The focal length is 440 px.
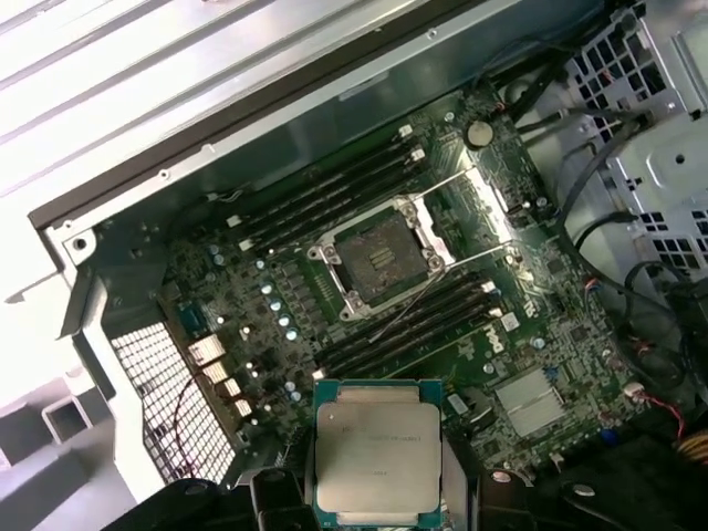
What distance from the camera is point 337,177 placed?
1.136ft

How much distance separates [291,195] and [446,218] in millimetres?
125

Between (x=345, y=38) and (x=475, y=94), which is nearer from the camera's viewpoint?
(x=345, y=38)

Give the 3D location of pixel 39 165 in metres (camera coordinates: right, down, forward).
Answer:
(-0.148, -0.050, 0.205)

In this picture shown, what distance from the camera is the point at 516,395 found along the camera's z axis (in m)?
0.349

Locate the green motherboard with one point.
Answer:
(520, 333)

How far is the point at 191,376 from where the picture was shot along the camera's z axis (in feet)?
1.028

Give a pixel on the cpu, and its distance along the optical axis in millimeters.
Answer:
(376, 454), 150 millimeters

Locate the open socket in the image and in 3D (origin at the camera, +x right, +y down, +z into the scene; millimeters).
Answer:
[382, 258], at (23, -11, 349)

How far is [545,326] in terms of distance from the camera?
0.357 metres

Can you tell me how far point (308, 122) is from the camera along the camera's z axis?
0.246 metres

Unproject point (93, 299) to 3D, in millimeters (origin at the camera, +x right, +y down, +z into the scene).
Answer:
(-128, 14, 215)

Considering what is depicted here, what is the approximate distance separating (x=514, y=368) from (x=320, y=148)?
9.20 inches

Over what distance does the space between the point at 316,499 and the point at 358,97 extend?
0.209 meters

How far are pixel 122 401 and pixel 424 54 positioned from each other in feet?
0.737

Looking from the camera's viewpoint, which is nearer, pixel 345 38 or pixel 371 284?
pixel 345 38

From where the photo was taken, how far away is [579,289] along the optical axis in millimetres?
356

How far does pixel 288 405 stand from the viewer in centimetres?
35.6

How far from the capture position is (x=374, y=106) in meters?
0.289
